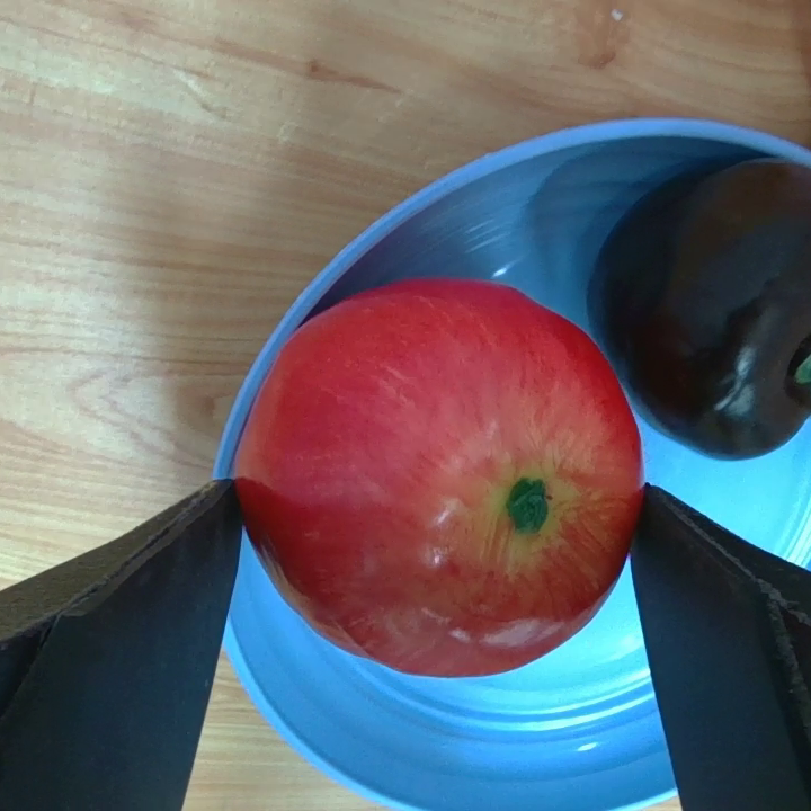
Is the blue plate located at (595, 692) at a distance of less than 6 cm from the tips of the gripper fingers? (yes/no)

No

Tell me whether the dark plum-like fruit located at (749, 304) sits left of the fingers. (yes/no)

No

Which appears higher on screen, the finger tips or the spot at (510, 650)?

The finger tips

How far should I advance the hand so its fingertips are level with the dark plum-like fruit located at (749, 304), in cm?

2.0 cm

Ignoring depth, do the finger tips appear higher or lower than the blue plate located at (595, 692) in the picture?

Higher

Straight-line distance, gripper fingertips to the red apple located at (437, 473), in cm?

3.5 cm

